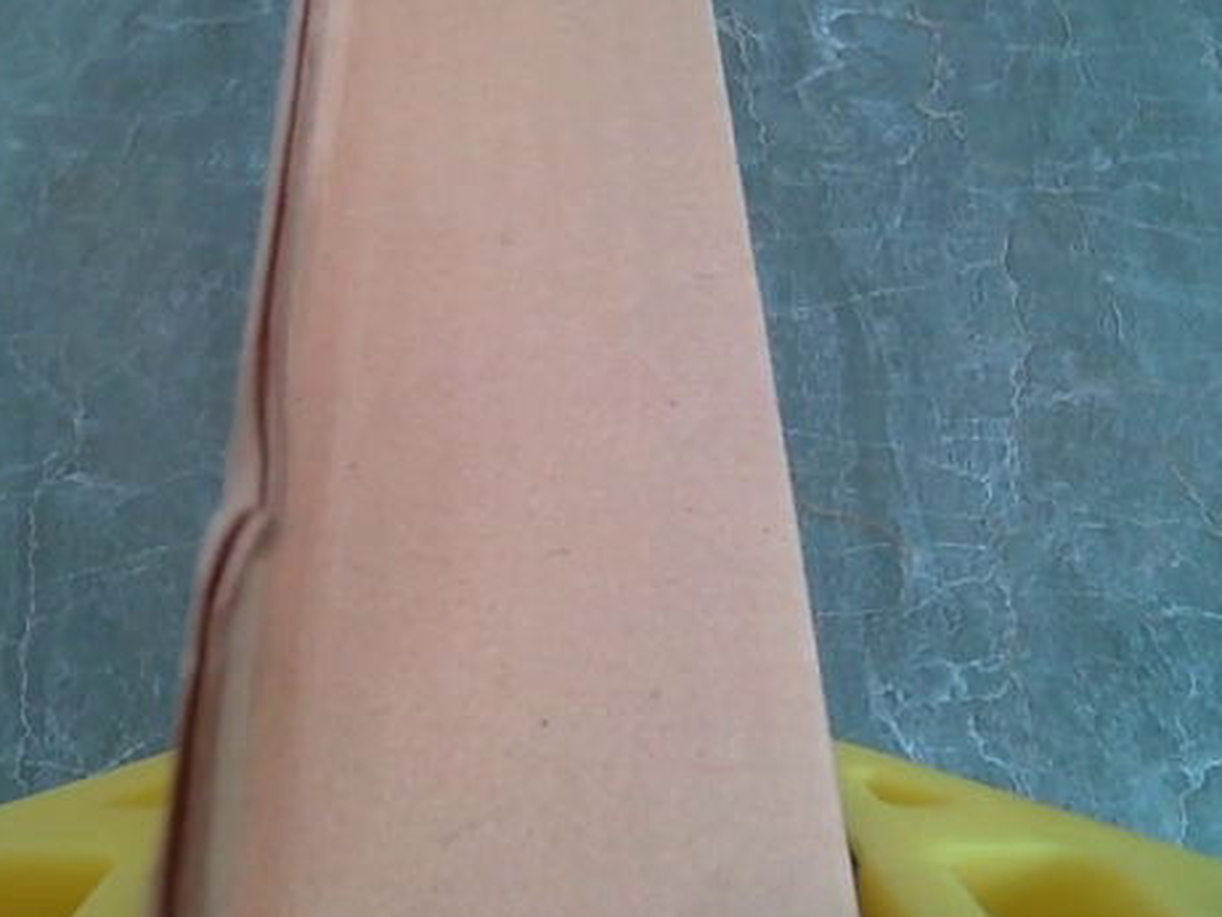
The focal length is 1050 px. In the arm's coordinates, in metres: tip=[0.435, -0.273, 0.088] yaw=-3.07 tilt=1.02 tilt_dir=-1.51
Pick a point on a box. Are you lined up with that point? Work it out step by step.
Box: at (523, 425)
Going straight down, the gripper lands at: (522, 785)
Gap right in the picture ~ 0.001 m
Gap up in the picture ~ 0.022 m
Picture right, in the arm's axes = (cos(yaw), sin(yaw)) = (cos(-3.07), sin(-3.07)) = (-0.997, -0.072)
Picture up, in the arm's axes = (-sin(yaw), cos(yaw)) = (0.072, -0.997)
Move = gap right * picture right + gap up * picture up = 0.001 * (-0.997, -0.072) + 0.022 * (0.072, -0.997) = (0.001, -0.022) m
Target = tip + move = (0.435, -0.273) + (0.001, -0.022) = (0.436, -0.295) m
Distance to move = sqrt(0.001**2 + (-0.022)**2) = 0.022 m
Lined up (within 0.02 m)? 0.022 >= 0.02, so no
